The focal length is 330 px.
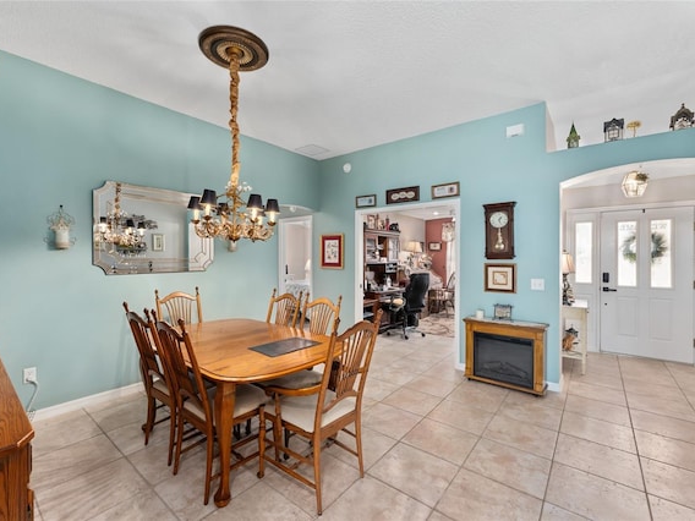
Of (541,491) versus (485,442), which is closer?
(541,491)

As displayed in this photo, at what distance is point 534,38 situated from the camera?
2.46 m

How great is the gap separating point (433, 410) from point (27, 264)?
3738 mm

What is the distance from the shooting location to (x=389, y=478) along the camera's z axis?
2.09 meters

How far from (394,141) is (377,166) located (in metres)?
0.43

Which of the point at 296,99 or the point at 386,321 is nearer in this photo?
the point at 296,99

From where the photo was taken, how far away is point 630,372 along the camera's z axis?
12.9ft

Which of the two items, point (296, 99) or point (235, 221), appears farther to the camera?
point (296, 99)

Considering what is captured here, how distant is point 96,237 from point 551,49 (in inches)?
167

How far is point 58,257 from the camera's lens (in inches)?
113

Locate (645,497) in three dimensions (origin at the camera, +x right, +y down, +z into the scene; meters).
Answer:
(1.74, 1.39, 1.94)

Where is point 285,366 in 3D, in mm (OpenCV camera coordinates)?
(-375, 639, 1971)

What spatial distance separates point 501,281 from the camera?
3.78m

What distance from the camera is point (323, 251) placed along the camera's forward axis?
5.46 metres

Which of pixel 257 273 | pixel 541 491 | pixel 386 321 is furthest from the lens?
pixel 386 321

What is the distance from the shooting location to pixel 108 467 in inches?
84.5

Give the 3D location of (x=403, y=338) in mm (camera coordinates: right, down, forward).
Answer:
(951, 1339, 5649)

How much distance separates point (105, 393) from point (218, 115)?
10.3ft

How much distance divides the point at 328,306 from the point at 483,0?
258 cm

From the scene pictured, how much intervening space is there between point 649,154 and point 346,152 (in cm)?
352

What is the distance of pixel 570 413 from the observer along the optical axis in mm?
2958

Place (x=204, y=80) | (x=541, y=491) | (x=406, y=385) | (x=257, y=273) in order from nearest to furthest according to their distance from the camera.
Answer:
(x=541, y=491) < (x=204, y=80) < (x=406, y=385) < (x=257, y=273)

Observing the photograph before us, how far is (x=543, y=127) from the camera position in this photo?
3483mm
